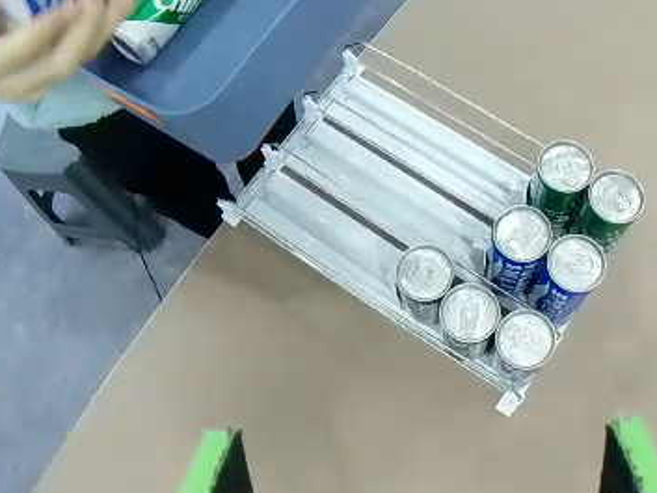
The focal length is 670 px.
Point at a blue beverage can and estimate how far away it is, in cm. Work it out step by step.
Position in the image: (570, 274)
Edges: (546, 260), (587, 294)
Size in pixels = √((587 - 546)² + (294 - 260)²) = 53 px
Real size ≈ 4.6 cm
Distance from the camera = focal length × real size / size in pixels = 670 × 4.6 / 53 = 58.2 cm
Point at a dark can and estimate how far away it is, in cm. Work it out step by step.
Position in the image: (522, 233)
Edges: (492, 238), (542, 260)
Size in pixels = √((542 - 492)² + (260 - 238)²) = 55 px
Real size ≈ 4.6 cm
Distance from the camera = focal length × real size / size in pixels = 670 × 4.6 / 55 = 56.0 cm
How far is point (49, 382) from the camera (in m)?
1.54
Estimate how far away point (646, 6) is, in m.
0.82
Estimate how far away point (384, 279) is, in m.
0.70
